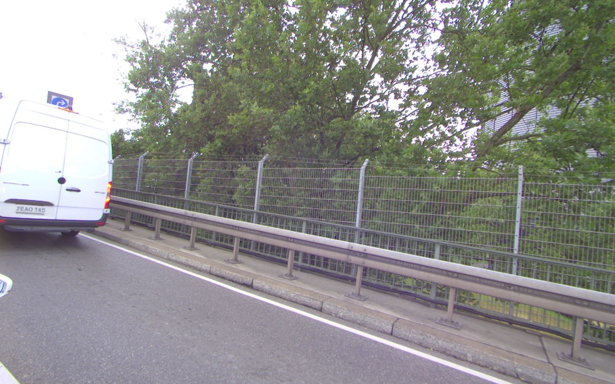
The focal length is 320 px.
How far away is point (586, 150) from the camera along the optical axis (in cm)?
679

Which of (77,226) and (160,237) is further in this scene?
(160,237)

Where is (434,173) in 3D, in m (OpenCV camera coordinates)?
(2.71, -0.57, 6.81)

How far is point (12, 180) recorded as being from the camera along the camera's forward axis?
16.8ft

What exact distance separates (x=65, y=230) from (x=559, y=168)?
9.30 meters

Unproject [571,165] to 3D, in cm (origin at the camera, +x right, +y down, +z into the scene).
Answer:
(566, -73, 682)

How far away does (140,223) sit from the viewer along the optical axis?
9152 mm

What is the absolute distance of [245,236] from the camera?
606cm

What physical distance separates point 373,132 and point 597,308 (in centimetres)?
489

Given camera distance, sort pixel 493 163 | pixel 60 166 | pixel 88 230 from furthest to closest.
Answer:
pixel 493 163 → pixel 88 230 → pixel 60 166

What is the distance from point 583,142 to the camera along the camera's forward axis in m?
6.26

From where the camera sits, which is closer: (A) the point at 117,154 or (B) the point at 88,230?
(B) the point at 88,230

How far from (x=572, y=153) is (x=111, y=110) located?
23.1 m

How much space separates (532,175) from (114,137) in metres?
8.21

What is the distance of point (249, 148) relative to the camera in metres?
18.7

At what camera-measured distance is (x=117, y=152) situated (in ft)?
21.5

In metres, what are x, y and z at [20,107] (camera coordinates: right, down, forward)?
(-4.77, -1.48, 5.23)

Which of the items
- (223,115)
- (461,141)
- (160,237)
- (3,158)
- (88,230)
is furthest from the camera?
(223,115)

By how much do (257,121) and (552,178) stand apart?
21.4ft

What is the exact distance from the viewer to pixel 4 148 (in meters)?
5.07

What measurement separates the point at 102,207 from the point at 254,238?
10.5ft

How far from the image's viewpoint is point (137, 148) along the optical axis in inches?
627

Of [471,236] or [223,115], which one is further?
[223,115]
